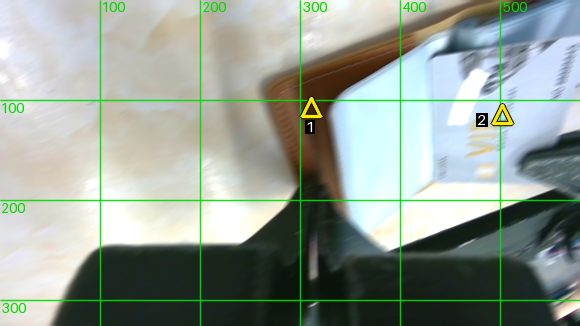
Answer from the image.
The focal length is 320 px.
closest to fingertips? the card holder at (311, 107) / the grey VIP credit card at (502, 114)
The card holder
